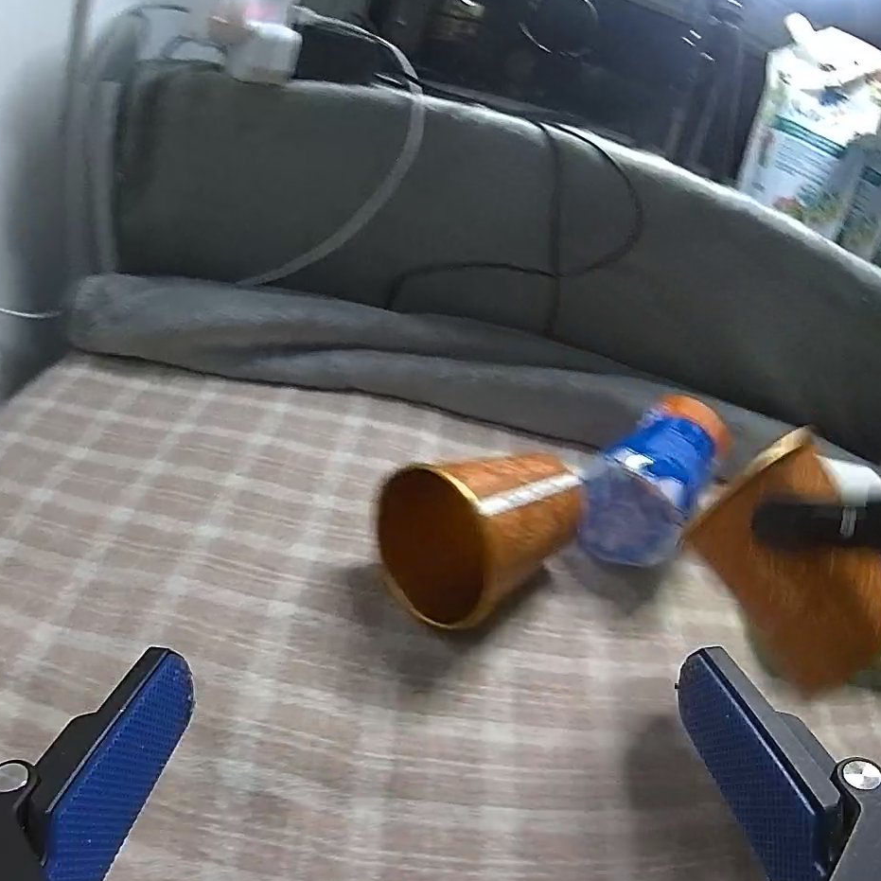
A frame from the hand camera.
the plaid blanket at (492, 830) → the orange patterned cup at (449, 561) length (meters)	0.131
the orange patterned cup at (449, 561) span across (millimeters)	63
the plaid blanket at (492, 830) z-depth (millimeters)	183
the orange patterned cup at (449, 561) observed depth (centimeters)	28.0
